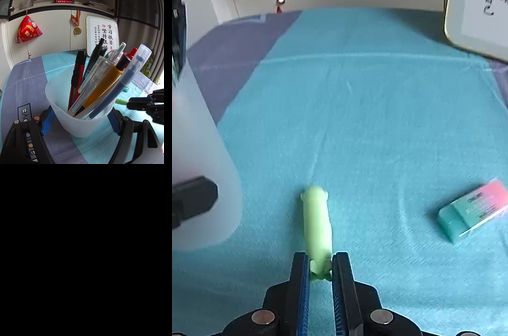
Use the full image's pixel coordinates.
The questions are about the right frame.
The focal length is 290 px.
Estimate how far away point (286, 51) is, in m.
0.32
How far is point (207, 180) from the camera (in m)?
0.13
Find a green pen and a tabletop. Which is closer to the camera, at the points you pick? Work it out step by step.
Green pen: pixel (315, 224), depth ~ 15.4 cm
Tabletop: pixel (392, 110), depth ~ 22.0 cm
Comparison: 15.4 < 22.0
Closer to the camera: green pen
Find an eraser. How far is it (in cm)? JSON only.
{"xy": [476, 210], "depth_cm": 14.2}
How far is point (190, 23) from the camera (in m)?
0.64
